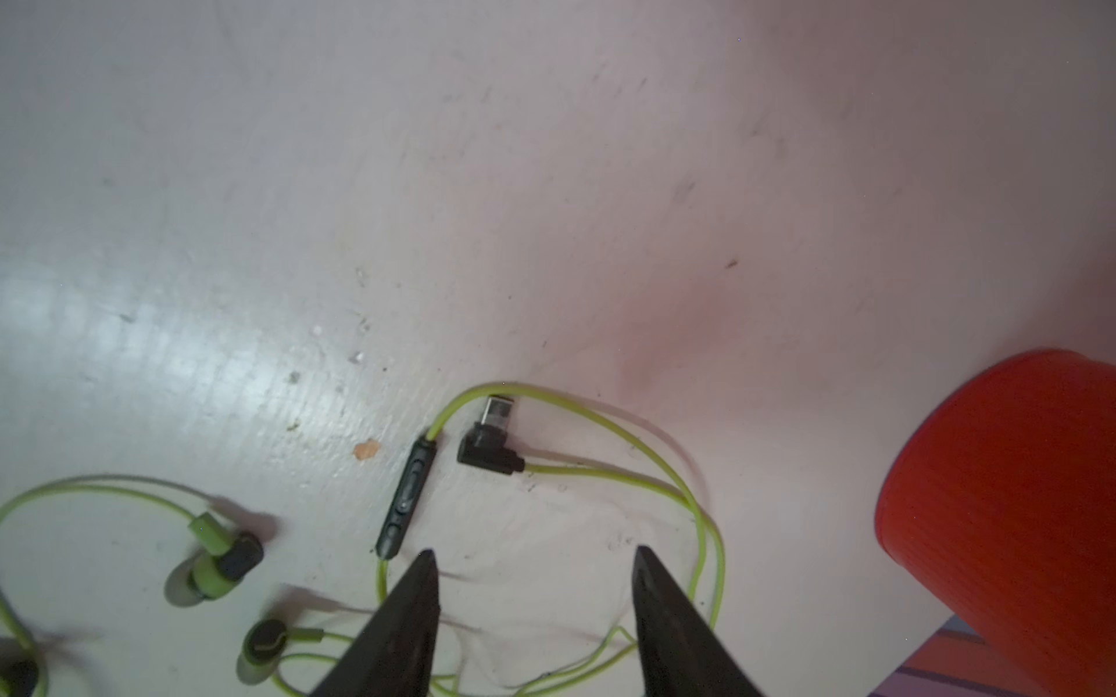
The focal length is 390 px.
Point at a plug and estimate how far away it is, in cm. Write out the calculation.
Location: (482, 451)
Edge pixels: (488, 469), (507, 397)
Size in pixels = √((507 - 488)² + (469 - 397)²) = 74 px
Physical size ≈ 2.1 cm
Depth = focal length × physical size / size in pixels = 390 × 2.1 / 74 = 11.1 cm
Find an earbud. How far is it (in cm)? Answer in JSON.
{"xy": [207, 574], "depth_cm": 10.5}
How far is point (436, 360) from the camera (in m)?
0.11
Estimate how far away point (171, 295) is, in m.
0.09
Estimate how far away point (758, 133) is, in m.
0.10
